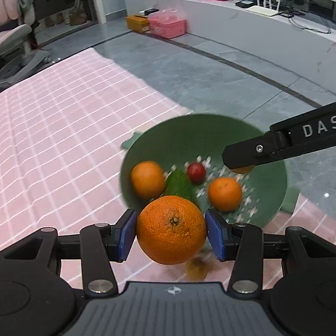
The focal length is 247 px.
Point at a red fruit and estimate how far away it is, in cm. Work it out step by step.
Position in the image: (196, 172)
Edge pixels: (192, 162), (200, 184)
Apparent size = √((200 - 192)² + (184 - 162)²) = 23 px
Actual size ≈ 3.3 cm
Distance = focal length · actual size / apparent size = 247 · 3.3 / 23 = 35.4 cm
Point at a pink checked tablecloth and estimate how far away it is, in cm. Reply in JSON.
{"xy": [24, 140], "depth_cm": 46.6}
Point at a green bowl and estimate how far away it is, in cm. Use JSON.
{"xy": [206, 130], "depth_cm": 34.5}
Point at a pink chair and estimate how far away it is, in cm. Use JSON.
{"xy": [7, 32], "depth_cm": 145.2}
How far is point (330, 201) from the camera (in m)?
0.738
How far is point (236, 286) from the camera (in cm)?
6.0
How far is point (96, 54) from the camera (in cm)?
75.1
